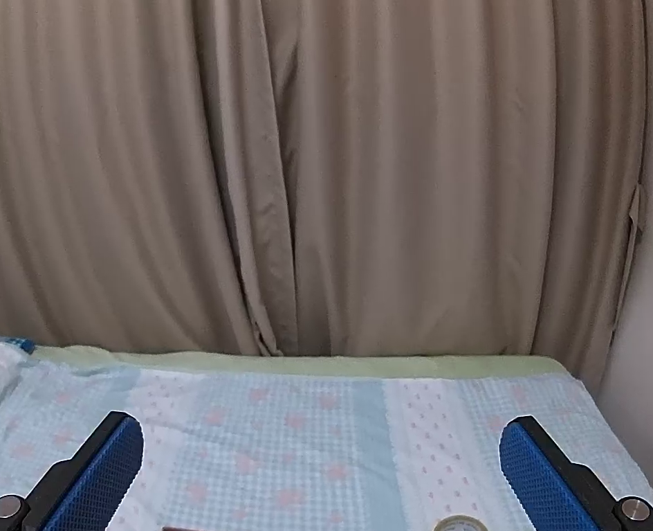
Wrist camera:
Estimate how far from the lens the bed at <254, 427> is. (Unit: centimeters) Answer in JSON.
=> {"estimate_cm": 84.9}
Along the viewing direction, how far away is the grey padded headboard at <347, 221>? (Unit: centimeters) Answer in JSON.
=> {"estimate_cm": null}
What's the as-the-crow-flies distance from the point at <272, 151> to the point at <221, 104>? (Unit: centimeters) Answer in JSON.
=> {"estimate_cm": 15.1}
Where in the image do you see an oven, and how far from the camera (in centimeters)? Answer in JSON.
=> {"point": null, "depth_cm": null}
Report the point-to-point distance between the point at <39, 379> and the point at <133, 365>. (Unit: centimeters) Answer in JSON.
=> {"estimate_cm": 29.4}
